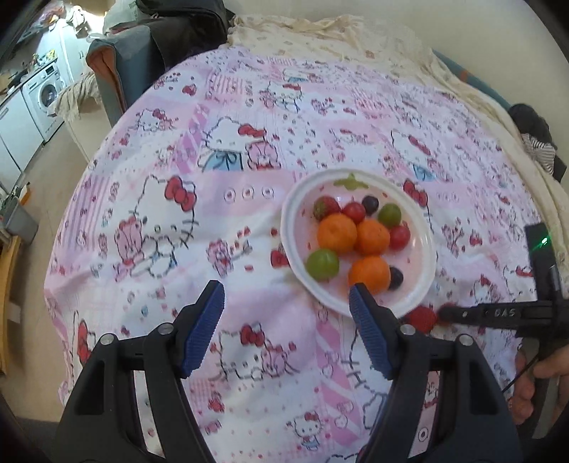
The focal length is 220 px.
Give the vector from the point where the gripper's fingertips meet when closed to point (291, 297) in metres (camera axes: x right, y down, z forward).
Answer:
(0.005, 0.029, 0.066)

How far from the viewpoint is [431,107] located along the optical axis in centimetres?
51.0

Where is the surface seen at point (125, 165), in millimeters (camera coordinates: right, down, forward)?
(-209, -82, 221)

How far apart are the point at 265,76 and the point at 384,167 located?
369 mm

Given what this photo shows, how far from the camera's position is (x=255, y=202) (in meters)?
0.248

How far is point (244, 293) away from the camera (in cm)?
18.8

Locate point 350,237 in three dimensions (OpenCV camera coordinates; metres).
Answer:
(0.065, 0.009, 0.217)

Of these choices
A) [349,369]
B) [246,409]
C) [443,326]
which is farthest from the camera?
[443,326]

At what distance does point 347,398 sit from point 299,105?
457mm

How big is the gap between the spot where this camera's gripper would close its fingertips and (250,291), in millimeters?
71

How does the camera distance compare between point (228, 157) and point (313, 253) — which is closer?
point (313, 253)

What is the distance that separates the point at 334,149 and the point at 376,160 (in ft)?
0.225

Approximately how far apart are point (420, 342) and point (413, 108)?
0.619m

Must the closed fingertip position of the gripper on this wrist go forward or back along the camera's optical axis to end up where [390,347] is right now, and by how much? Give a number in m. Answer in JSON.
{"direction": "back", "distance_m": 0.066}

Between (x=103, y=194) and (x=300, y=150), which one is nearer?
(x=103, y=194)

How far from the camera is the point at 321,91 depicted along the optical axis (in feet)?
1.397

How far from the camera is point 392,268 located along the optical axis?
8.75 inches

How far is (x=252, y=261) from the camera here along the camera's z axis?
21.5 centimetres

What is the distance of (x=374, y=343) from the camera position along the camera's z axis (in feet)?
0.246

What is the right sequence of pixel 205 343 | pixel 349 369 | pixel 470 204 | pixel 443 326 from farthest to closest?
pixel 470 204 > pixel 443 326 > pixel 349 369 > pixel 205 343

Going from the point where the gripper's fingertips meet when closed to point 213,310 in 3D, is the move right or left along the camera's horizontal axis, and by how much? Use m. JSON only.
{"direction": "left", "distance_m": 0.035}

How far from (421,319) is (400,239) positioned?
0.327ft

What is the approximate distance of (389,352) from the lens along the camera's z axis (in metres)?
0.063

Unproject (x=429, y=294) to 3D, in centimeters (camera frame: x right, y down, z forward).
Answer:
(17.7, 8.2, 22.1)

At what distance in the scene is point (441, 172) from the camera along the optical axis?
32.4cm

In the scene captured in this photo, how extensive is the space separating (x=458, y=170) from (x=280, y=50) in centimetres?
77.0

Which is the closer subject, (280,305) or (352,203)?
(280,305)
